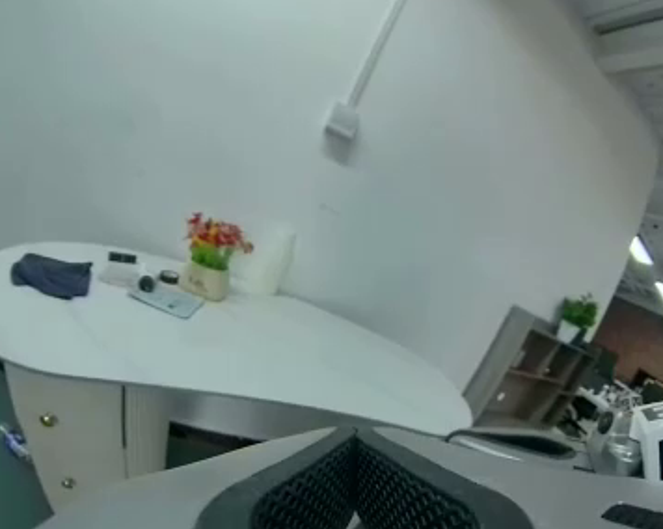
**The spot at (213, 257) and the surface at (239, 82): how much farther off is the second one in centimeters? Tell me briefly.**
About 10.1 centimeters further away.

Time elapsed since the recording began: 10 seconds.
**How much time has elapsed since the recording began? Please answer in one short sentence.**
The elapsed time is 10 seconds.

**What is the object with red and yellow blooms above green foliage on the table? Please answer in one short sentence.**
It is a flower arrangement in a pot.

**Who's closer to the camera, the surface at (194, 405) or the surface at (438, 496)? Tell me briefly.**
Pretty sure it's the surface at (438, 496).

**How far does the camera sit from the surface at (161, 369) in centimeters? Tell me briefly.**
It's 38.2 centimeters away.

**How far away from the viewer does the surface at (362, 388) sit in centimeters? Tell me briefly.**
55.4 centimeters from the camera.

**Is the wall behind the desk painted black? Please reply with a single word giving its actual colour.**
White.

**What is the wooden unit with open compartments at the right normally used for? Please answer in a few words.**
Storing and displaying items.

